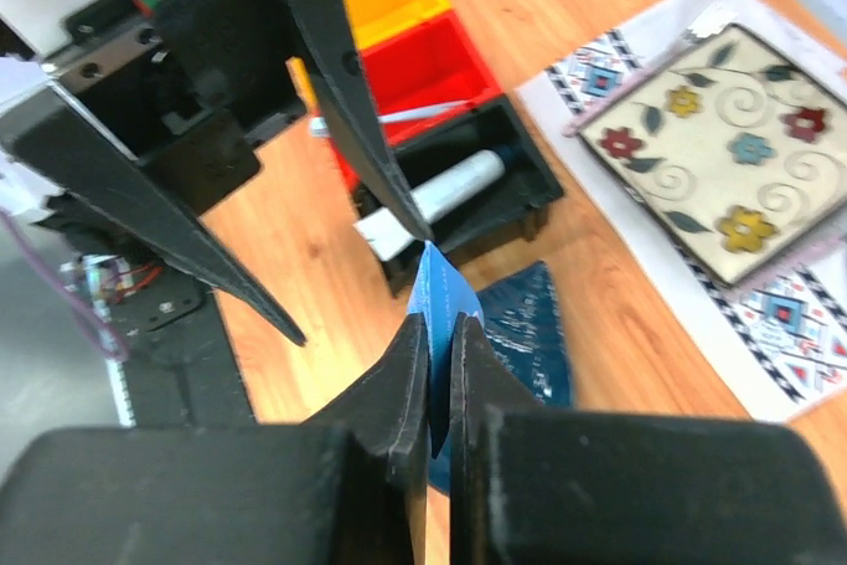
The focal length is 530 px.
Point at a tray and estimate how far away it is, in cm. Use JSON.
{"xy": [738, 149], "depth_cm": 51.3}
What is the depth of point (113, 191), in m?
0.170
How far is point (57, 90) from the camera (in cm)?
15.7
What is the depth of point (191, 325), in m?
0.556
